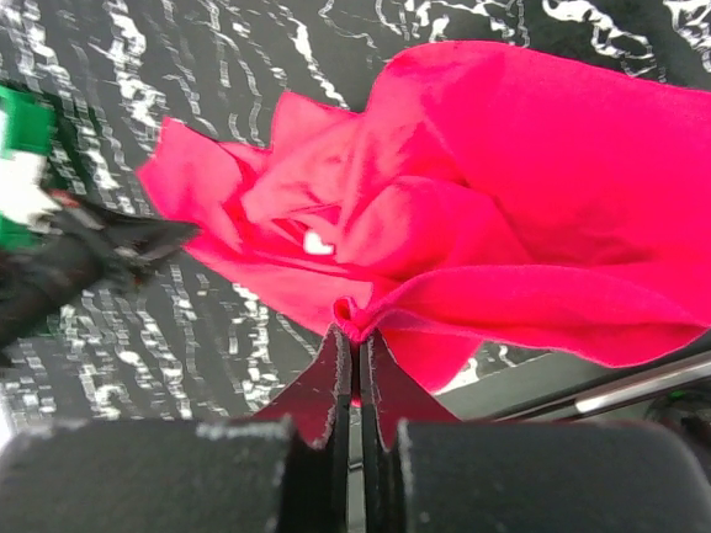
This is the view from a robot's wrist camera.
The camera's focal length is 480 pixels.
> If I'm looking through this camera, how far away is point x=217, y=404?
About 55.5 centimeters.
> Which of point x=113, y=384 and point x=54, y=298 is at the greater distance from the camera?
Point x=113, y=384 lies farther out.
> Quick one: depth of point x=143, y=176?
The depth is 57.8 centimeters.
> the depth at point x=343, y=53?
I'd estimate 45.1 centimeters.
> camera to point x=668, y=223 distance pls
Its depth is about 31.8 centimeters.
